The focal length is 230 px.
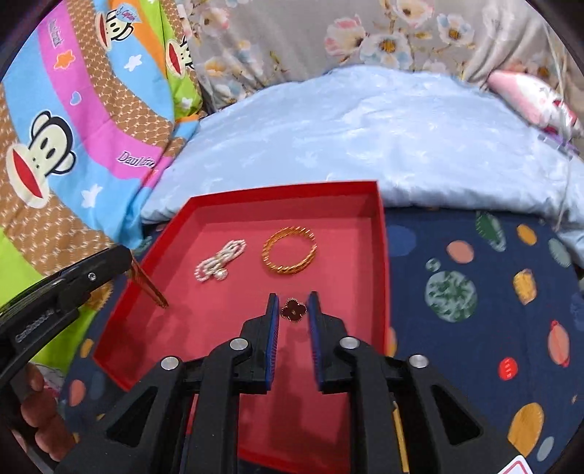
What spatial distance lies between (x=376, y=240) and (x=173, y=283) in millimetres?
231

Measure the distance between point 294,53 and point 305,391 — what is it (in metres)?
1.040

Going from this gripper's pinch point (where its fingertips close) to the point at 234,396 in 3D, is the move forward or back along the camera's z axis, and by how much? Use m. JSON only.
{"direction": "back", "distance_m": 0.076}

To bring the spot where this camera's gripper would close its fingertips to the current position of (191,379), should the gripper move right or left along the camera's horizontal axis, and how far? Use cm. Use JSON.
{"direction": "left", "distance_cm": 3.6}

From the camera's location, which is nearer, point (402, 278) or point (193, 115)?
point (402, 278)

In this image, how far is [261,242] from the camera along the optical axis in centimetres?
25.6

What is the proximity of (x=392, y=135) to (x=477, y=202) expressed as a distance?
179 mm

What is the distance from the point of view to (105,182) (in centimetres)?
34.3

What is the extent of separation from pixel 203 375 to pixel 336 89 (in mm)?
837

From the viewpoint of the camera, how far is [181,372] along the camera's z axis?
0.197 feet

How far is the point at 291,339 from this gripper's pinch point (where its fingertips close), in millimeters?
56

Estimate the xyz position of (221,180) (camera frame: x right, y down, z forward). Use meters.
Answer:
(-0.107, -0.098, 0.318)

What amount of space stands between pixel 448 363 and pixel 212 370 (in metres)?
0.160

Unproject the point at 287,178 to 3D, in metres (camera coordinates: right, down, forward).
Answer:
(-0.008, -0.085, 0.277)

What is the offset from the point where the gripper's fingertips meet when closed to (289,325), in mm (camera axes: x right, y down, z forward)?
(-4, 29, 50)

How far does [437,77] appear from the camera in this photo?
57.0 cm

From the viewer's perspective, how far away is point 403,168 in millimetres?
237

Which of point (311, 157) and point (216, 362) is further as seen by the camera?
point (311, 157)

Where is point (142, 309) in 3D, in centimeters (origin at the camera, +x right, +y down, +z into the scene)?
(-16.7, 7.0, 20.3)

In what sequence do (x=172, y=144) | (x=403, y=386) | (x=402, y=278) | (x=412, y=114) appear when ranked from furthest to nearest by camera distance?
(x=172, y=144) → (x=412, y=114) → (x=402, y=278) → (x=403, y=386)

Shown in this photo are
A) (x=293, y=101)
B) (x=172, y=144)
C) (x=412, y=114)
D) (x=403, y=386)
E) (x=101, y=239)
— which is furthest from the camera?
(x=293, y=101)

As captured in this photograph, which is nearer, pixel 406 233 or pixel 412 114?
pixel 406 233

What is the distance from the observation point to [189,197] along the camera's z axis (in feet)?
1.010

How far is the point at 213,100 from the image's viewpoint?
2.654 ft

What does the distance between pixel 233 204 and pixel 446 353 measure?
27.2 centimetres

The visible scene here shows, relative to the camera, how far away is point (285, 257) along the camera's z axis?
23.0cm

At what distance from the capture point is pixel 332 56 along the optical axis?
0.666 m
